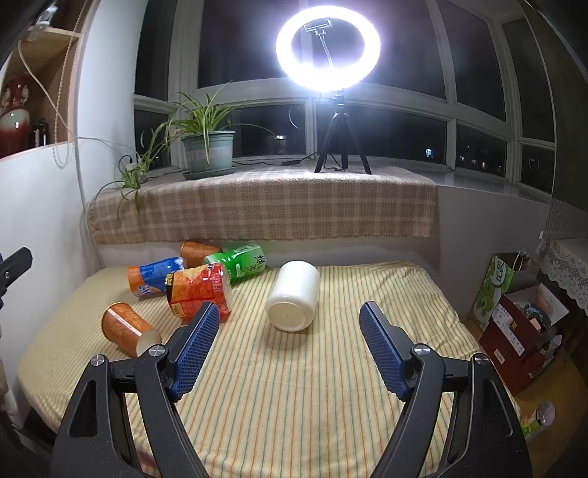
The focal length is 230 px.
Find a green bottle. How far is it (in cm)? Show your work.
Position in the image: (246, 261)
Endpoints: (231, 250), (239, 278)
Span in the image = √((239 − 231)² + (278 − 250)²) = 29 px
Actual span ≈ 5.6 cm
Distance = focal length × actual span ÷ span in the image = 230 × 5.6 ÷ 29 = 44.4 cm
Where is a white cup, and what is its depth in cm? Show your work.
Position in the image: (293, 299)
Endpoints: (271, 290), (317, 302)
Span in the image = √((317 − 271)² + (302 − 290)²) = 48 px
Actual span ≈ 6.5 cm
Distance = focal length × actual span ÷ span in the image = 230 × 6.5 ÷ 48 = 31.1 cm
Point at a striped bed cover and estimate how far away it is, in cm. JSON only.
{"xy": [276, 404], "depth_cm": 20.6}
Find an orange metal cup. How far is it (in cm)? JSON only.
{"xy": [125, 327], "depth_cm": 23.1}
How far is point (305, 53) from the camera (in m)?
0.863
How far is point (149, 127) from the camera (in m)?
0.802
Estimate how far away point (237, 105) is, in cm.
99.8
